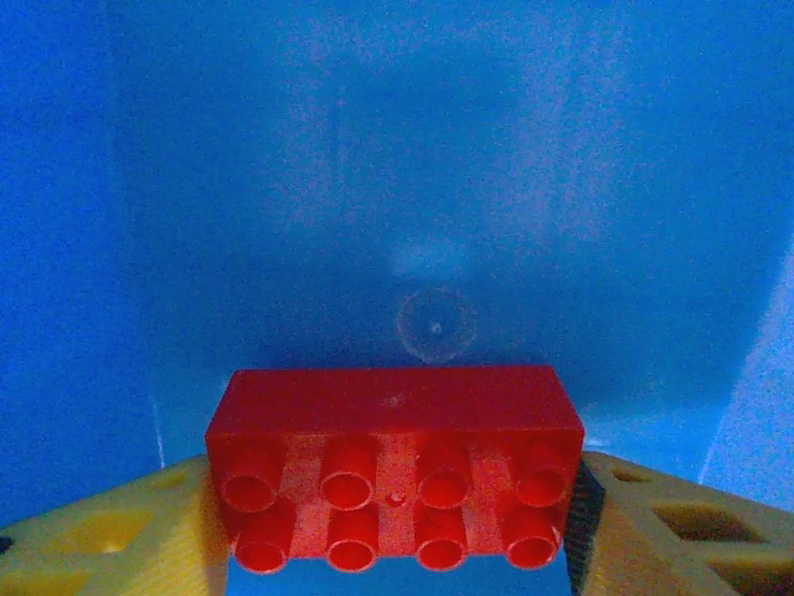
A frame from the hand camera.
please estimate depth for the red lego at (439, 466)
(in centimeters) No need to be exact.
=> 8 centimeters.
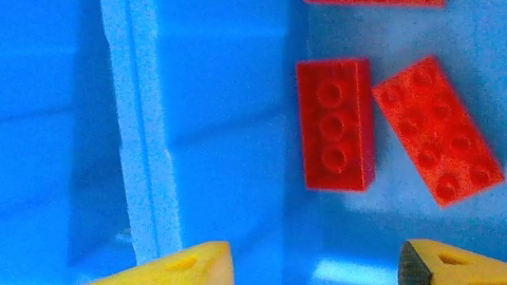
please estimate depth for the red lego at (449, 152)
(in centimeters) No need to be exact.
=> 19 centimeters.
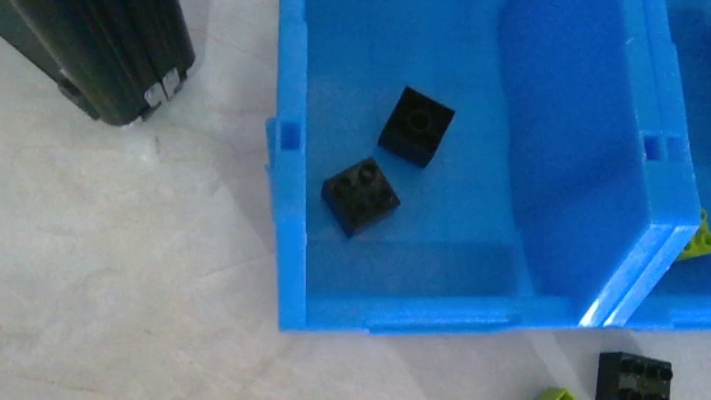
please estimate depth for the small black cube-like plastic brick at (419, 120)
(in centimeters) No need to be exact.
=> 29 centimeters.
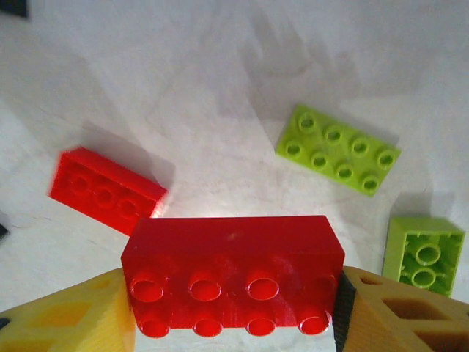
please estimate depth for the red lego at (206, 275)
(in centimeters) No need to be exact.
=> 8 centimeters.
